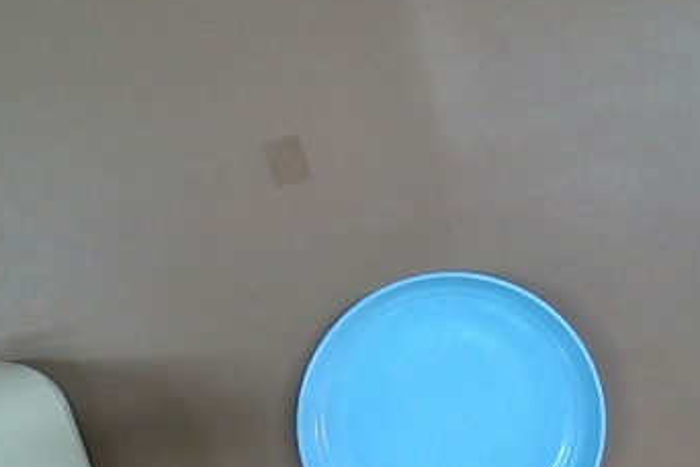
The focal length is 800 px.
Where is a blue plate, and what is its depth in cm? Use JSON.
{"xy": [449, 412], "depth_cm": 52.5}
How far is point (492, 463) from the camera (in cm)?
52.9
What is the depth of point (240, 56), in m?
0.507
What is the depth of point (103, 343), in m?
0.528
